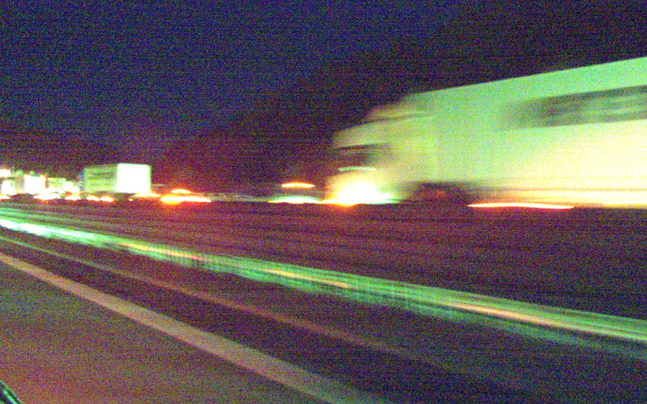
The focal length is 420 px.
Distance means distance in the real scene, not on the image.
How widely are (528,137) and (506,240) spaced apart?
7.55 meters

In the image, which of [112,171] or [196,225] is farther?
[112,171]

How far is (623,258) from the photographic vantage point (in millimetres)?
2998

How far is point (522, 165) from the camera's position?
1018 centimetres

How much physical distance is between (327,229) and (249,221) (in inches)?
54.0

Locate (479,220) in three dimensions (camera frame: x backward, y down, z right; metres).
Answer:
(-3.85, 0.17, 1.44)

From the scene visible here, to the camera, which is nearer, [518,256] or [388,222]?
[518,256]

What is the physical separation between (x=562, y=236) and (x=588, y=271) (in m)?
0.30

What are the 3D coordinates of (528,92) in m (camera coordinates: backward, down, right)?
(-10.01, -2.60, 5.01)

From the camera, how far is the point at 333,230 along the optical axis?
16.0 ft

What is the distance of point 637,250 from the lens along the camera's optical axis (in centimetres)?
299

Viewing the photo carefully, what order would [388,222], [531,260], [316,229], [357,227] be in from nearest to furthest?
[531,260], [388,222], [357,227], [316,229]

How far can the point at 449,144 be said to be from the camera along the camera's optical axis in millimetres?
11452

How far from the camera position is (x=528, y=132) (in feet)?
33.0

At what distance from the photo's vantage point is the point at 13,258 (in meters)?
9.72

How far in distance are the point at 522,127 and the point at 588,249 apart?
7.87 metres

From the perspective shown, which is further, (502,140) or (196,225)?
(502,140)

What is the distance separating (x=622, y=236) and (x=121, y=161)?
3993 cm

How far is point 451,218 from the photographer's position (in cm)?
412

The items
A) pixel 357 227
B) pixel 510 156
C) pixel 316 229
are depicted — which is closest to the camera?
pixel 357 227

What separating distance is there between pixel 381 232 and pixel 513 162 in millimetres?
7324

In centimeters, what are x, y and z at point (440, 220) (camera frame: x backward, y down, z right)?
(-405, 18, 114)

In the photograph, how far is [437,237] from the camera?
4.03m
